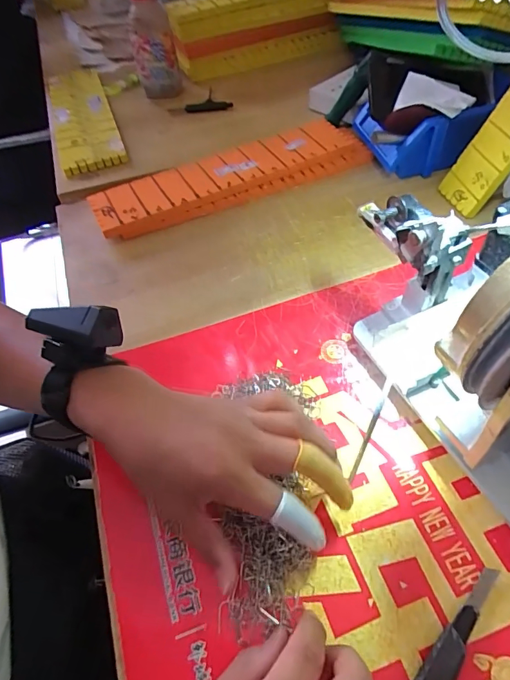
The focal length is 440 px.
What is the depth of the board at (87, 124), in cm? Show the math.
Endpoints: (65, 73), (97, 171)
Real span ≈ 16.8 cm
Apparent span = √((97 - 65)² + (171 - 73)²) = 103 px
Depth = focal length · real span / apparent span = 440 · 16.8 / 103 = 71.8 cm
